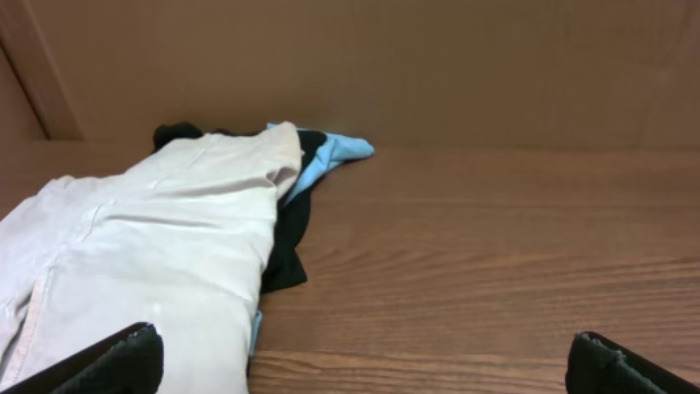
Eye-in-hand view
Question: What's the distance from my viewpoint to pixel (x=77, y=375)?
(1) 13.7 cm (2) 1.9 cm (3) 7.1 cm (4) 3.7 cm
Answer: 3

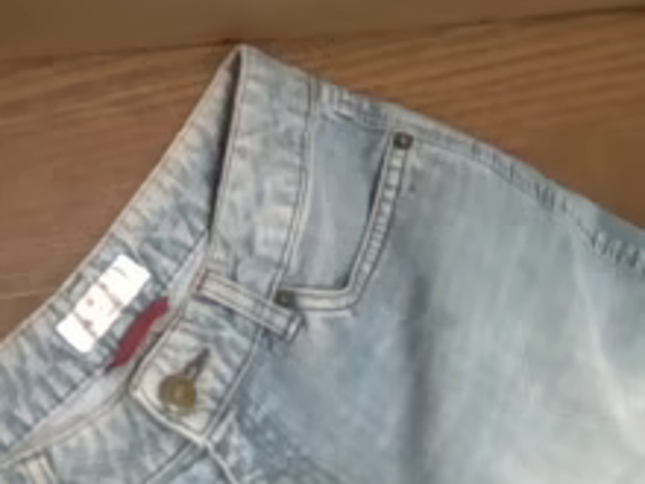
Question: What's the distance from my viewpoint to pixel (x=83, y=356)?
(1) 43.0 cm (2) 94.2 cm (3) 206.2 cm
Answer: 1

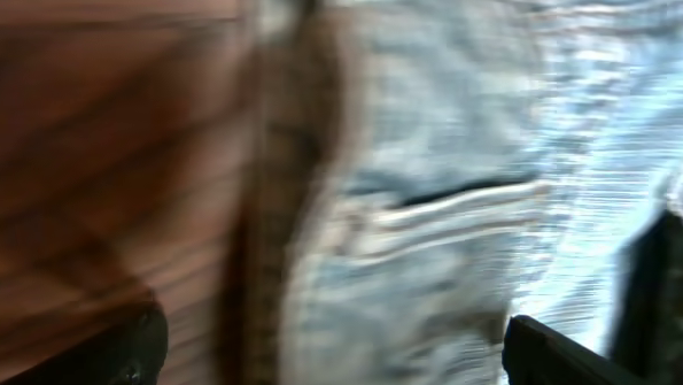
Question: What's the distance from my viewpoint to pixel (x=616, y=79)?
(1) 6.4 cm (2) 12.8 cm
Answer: 2

